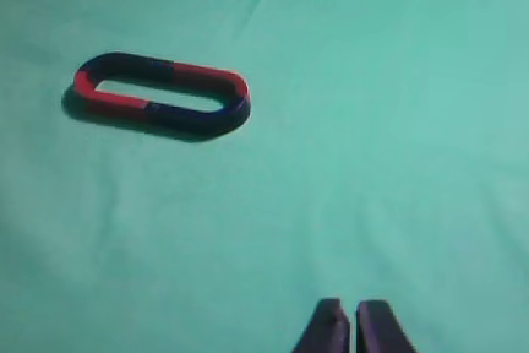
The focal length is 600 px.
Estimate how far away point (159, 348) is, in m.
0.41
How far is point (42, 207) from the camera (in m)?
0.49
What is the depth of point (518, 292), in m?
0.43
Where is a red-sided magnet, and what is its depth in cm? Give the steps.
Pixel: (105, 99)
Opposite edges: (75, 79), (250, 109)
Apparent size = sqrt((250 - 75)^2 + (109 - 79)^2) = 178 px
Real size ≈ 16.6 cm
Depth = focal length * real size / apparent size = 600 * 16.6 / 178 = 56.0 cm
